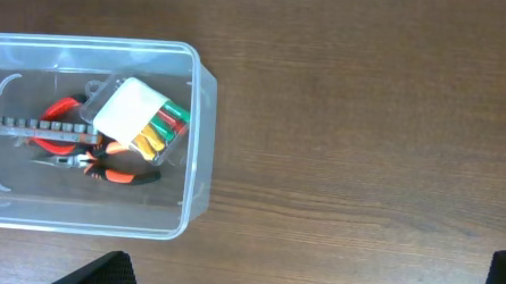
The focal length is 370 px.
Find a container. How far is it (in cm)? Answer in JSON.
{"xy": [11, 72], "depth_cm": 46.2}
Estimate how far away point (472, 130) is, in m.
0.423
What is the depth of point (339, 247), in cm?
42.4
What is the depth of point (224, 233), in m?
0.434
